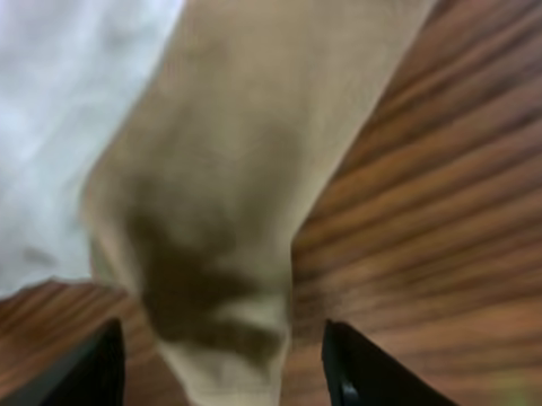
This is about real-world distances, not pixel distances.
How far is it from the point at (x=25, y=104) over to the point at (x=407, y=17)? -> 9.3 cm
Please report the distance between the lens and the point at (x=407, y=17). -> 6.8 cm
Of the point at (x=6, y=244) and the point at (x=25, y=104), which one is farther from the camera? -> The point at (x=6, y=244)
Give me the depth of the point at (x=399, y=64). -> 7.3 cm
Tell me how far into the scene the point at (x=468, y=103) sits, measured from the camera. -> 7.5 cm
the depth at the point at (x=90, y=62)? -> 8.1 cm
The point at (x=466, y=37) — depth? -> 6.9 cm
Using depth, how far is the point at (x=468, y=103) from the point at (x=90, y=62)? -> 8.1 cm
